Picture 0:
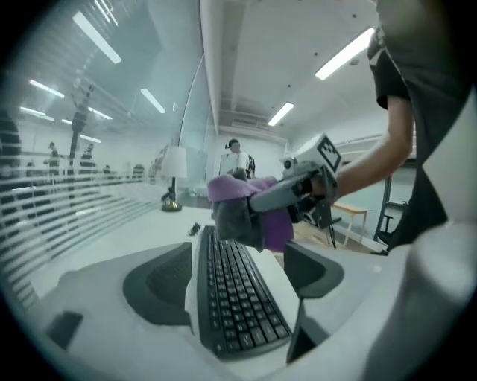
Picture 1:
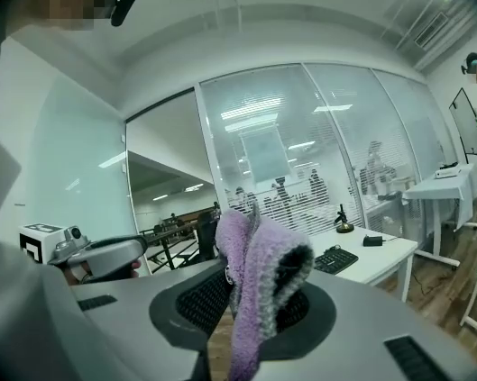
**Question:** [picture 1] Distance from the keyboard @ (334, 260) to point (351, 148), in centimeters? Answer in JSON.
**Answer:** {"result_cm": 99}

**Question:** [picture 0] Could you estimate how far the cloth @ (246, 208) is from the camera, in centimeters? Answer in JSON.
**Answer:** {"result_cm": 16}

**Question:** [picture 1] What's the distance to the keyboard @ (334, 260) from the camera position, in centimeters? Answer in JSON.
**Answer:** {"result_cm": 49}

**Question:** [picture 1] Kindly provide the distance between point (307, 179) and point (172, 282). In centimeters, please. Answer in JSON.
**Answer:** {"result_cm": 109}

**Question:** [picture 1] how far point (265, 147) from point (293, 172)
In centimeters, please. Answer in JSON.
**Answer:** {"result_cm": 30}

